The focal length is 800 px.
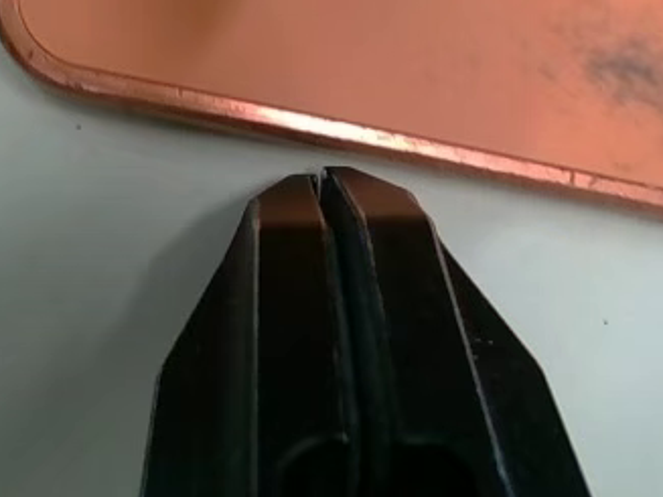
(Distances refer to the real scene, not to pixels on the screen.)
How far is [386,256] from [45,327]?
4.9 centimetres

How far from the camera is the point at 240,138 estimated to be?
0.336ft

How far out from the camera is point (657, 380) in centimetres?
11.8

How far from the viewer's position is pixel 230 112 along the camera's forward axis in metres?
0.098

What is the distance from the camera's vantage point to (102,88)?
0.314ft

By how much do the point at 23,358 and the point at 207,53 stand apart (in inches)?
1.73

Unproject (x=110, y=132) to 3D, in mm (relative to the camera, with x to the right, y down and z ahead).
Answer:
(-28, -15, 101)

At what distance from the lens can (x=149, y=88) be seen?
0.317 feet

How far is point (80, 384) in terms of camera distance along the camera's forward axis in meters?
0.098

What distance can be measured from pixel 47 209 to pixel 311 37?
0.130 feet

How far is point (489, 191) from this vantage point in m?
0.109

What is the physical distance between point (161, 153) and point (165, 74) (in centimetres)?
1.1

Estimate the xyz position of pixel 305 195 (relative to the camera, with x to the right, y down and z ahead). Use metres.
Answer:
(-0.003, -0.006, 0.083)

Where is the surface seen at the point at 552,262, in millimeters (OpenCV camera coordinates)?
(30, 2, 112)

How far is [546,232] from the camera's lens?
11.2 centimetres

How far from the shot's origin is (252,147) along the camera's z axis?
103 mm
